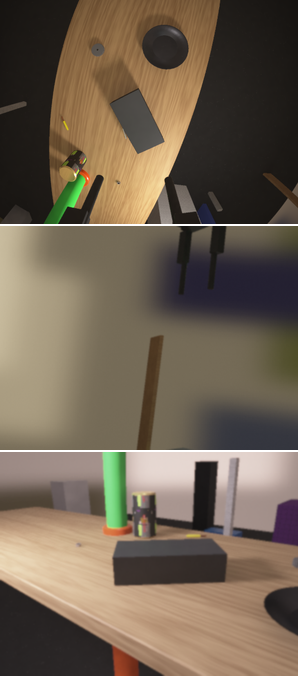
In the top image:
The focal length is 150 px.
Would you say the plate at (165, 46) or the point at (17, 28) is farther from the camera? the point at (17, 28)
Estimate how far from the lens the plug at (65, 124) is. about 47.4 cm
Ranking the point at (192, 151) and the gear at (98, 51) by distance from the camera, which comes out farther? the point at (192, 151)
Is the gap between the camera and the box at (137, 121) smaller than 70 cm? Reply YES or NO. YES
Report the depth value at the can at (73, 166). about 40.9 cm
